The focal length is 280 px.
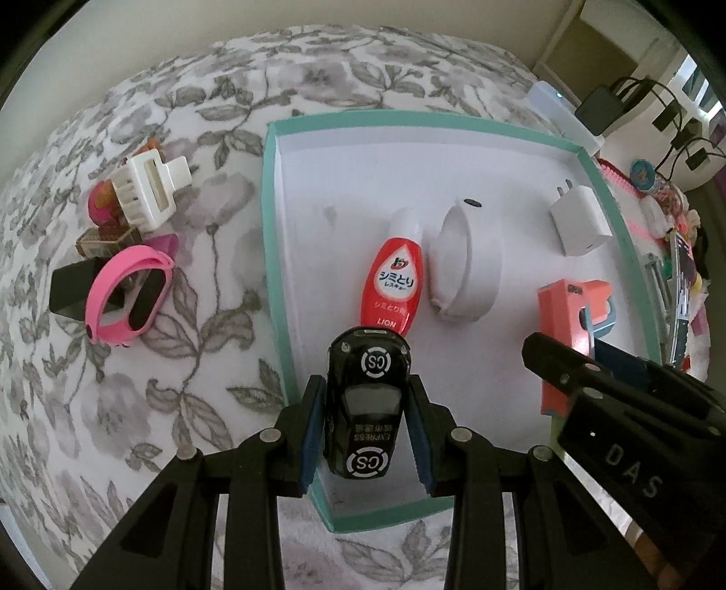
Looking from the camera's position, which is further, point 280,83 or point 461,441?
point 280,83

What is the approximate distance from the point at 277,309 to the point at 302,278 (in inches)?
1.38

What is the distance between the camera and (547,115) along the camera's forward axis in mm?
226

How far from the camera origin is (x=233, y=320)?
145 mm

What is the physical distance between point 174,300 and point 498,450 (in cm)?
18.1

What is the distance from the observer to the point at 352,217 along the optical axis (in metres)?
0.161

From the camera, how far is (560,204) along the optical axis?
0.164 metres

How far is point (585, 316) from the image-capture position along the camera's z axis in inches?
4.45

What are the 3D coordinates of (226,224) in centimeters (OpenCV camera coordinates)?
(-8.6, -5.6, 15.7)

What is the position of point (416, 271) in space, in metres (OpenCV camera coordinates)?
(0.027, -0.020, 0.137)

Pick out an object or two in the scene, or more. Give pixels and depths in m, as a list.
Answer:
- small black toy car [365, 408]: 0.100 m
- white ribbed plastic clip [145, 191]: 0.119 m
- white cube-shaped plug charger [579, 218]: 0.148 m
- LION label [393, 282]: 0.133 m
- pink wristband [127, 295]: 0.140 m
- grey floral cloth [135, 408]: 0.126 m

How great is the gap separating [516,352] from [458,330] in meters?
0.044

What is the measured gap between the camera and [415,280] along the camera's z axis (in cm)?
13.6

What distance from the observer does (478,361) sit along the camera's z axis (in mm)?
149

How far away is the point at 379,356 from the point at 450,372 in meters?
0.062

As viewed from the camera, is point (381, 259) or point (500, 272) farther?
point (381, 259)

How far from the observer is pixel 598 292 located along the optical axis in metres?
0.144
